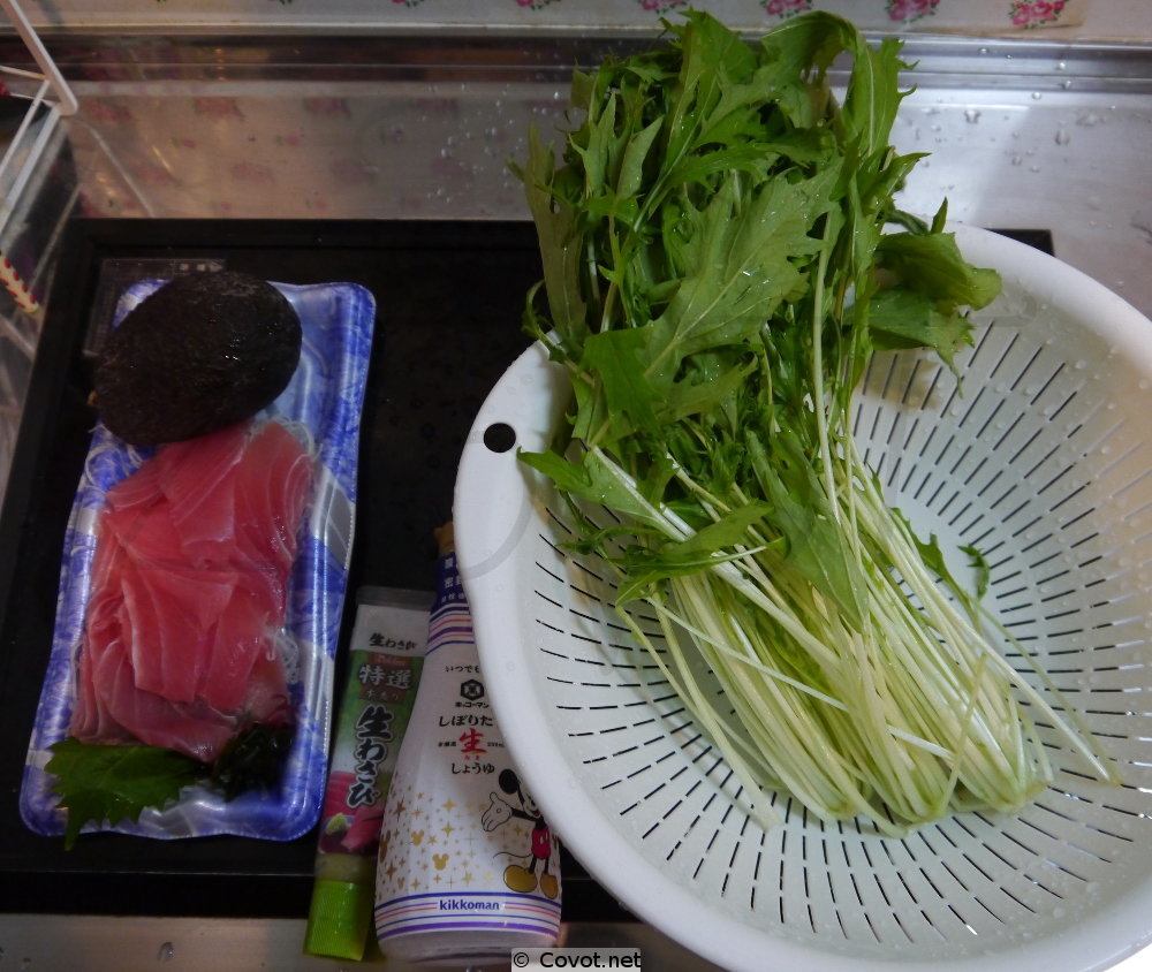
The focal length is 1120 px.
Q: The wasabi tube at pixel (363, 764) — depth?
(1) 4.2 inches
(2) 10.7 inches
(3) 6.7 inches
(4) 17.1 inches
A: (4)
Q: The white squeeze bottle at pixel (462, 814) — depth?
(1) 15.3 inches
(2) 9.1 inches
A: (1)
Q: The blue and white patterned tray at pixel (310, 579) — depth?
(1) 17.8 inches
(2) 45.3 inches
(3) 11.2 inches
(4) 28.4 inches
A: (1)
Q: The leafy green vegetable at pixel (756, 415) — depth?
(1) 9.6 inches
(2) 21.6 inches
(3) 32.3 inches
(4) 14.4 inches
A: (4)
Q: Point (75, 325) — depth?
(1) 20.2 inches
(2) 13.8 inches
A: (1)
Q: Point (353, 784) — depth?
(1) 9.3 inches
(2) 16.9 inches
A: (2)
